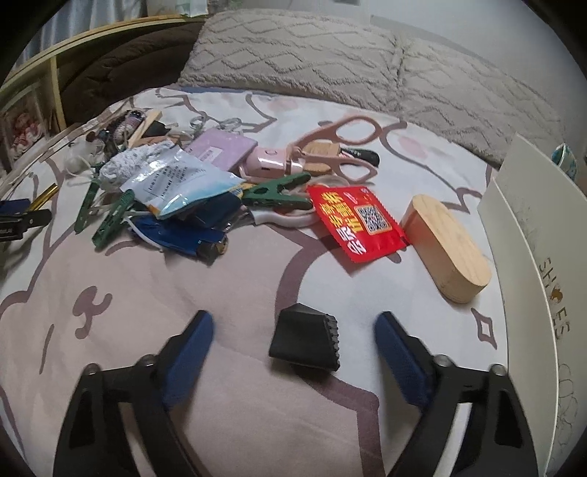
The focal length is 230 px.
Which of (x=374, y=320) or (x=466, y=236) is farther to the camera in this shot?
(x=466, y=236)

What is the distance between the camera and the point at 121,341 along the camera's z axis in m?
0.087

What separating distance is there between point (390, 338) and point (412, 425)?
5.0 centimetres

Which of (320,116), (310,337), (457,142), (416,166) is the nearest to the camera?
(310,337)

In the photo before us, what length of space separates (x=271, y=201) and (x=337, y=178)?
0.219 feet

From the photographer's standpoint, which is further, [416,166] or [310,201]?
[416,166]

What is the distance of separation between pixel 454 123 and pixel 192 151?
598 millimetres

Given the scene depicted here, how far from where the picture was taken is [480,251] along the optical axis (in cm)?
12.8

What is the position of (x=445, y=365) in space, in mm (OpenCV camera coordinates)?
(56, 42, 63)

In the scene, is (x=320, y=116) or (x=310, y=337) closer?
(x=310, y=337)

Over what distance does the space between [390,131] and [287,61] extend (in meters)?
0.394

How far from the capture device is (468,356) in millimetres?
99

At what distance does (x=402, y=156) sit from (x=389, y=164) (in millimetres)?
41

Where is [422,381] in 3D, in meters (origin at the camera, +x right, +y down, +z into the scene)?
(0.045, 0.046, 0.062)

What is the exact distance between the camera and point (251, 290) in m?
0.120

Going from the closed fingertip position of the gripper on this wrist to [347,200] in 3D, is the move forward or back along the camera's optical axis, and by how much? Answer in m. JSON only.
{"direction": "forward", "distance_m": 0.029}

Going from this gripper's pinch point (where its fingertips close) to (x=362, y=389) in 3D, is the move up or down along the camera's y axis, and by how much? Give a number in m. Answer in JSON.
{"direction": "down", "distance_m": 0.028}

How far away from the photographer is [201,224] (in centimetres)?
14.2

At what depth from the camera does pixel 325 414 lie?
0.081 m

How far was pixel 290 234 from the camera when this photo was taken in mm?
150

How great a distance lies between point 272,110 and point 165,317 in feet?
1.164

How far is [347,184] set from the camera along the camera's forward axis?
0.181 meters

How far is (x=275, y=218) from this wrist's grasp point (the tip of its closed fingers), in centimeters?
6.7

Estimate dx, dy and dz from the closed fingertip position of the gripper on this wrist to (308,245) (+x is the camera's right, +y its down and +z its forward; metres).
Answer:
(0.007, -0.041, 0.015)

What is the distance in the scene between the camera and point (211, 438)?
0.068 metres

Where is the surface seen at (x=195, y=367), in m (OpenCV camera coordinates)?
(-0.043, 0.049, 0.081)

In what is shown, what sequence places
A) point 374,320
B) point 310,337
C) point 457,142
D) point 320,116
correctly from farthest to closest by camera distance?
point 457,142 > point 320,116 > point 374,320 > point 310,337
